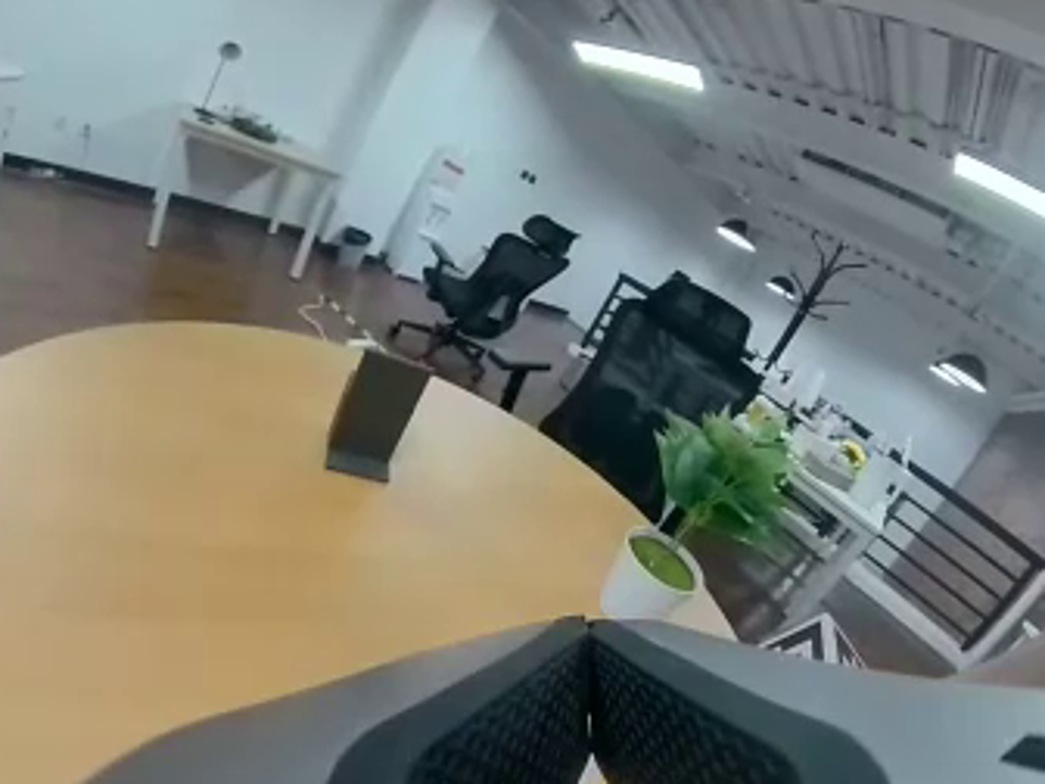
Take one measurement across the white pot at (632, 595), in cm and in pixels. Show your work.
True span ≈ 9.5 cm
Edge pixels: (613, 563), (685, 599)
Span in the image = √((685 - 613)² + (599 - 563)²) = 80 px
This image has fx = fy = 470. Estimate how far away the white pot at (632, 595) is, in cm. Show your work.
Depth = focal length · true span / span in the image = 470 · 9.5 / 80 = 55.8 cm
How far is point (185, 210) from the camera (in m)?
2.703
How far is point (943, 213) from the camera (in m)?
3.306
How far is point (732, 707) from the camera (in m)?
0.066
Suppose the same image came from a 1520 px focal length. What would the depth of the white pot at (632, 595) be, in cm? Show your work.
Depth = focal length · true span / span in the image = 1520 · 9.5 / 80 = 180.5 cm
